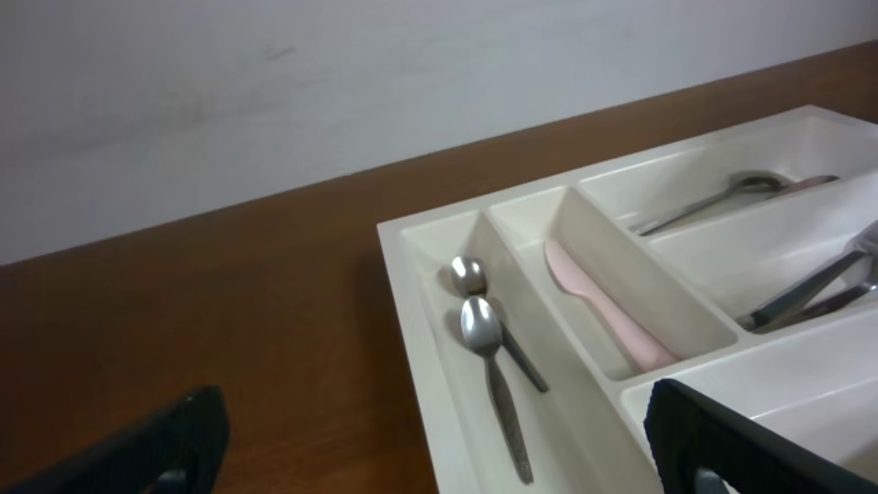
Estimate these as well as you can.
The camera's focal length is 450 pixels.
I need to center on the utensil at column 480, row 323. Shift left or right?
right
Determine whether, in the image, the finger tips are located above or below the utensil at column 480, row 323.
below
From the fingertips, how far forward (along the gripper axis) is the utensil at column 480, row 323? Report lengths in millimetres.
191
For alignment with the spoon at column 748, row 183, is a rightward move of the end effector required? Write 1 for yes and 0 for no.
1
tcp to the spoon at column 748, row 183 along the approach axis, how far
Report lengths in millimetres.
322
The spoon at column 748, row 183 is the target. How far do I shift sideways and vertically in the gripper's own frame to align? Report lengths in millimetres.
284 to the right / 53 down
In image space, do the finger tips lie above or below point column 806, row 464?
above
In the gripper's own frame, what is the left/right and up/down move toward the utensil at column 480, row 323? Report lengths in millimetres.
29 to the right / 115 down
